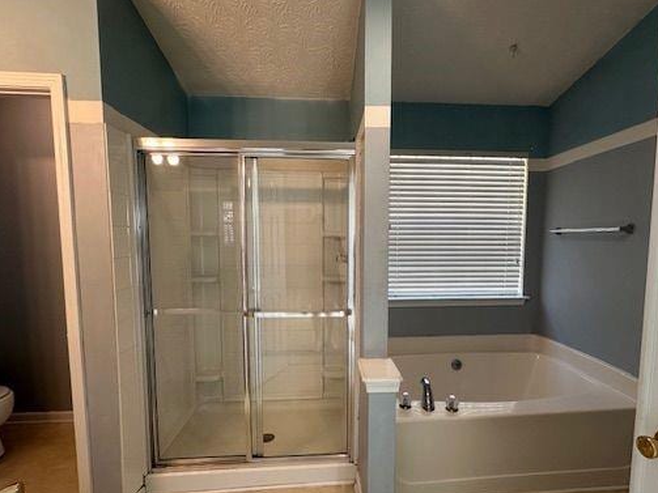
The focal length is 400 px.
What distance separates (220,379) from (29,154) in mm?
1950

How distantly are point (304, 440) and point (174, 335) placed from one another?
3.41ft

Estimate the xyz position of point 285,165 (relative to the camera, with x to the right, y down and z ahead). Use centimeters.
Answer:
(-25, -47, 237)

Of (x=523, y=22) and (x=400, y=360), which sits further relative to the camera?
(x=400, y=360)

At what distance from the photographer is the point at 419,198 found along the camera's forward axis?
291 cm

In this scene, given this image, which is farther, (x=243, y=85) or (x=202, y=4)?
(x=243, y=85)

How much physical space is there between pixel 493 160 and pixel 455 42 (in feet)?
3.15

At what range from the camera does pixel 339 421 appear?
8.01ft

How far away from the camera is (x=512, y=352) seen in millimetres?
2919

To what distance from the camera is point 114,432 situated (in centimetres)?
183

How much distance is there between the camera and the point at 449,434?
6.20 ft

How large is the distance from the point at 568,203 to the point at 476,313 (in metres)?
1.00

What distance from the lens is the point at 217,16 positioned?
2.11 metres

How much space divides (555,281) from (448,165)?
114 centimetres

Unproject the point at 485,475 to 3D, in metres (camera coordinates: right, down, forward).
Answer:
(0.80, 1.17, 1.92)

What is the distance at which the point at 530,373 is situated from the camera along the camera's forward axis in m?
2.83

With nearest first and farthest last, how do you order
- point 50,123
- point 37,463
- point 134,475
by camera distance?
point 134,475
point 37,463
point 50,123

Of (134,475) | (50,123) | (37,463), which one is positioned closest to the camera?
(134,475)

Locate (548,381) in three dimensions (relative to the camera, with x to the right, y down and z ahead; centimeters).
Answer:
(155, 95, 267)

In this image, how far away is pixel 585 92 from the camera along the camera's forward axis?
8.13 feet

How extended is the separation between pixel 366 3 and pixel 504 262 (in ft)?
6.71

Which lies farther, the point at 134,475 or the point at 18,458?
the point at 18,458

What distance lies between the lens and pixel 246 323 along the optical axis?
2.35m
